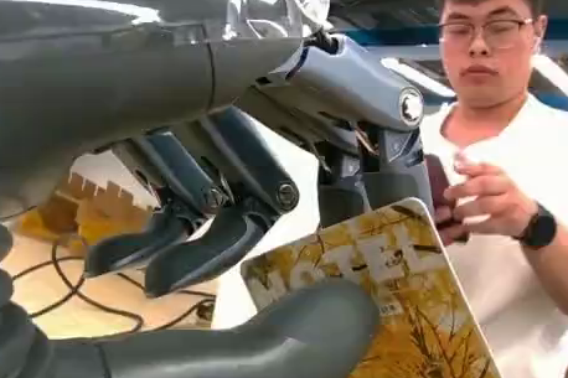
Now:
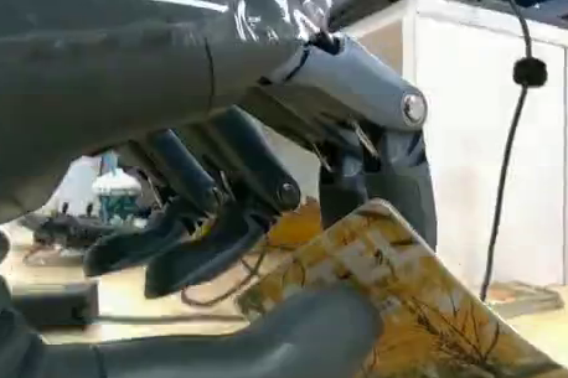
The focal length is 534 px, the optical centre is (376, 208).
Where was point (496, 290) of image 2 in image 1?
hidden
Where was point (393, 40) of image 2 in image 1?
hidden
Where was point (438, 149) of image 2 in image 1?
hidden
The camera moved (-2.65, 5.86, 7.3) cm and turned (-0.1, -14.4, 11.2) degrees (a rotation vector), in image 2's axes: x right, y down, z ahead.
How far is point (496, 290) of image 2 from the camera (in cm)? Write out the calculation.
Match in image 1: hidden, so can't triangulate
Estimated depth ≈ 44.0 cm
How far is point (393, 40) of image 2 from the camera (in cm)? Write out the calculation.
Match in image 1: hidden, so can't triangulate
Estimated depth ≈ 44.9 cm
